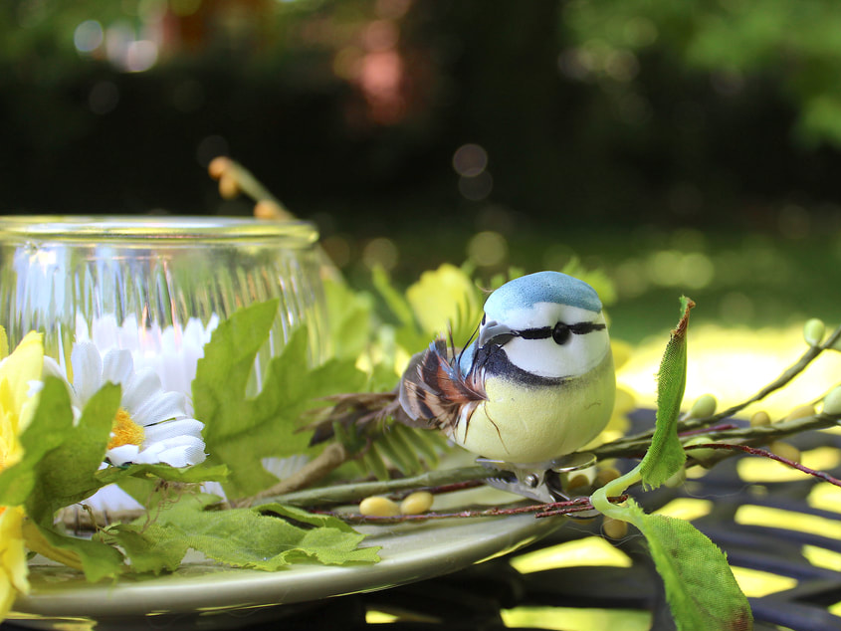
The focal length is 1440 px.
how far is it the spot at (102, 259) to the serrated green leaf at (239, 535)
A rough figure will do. 11 cm
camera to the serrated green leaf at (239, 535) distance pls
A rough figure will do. 37 cm
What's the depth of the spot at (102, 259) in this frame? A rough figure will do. 42 cm
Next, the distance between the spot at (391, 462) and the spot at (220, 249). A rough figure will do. 8 cm
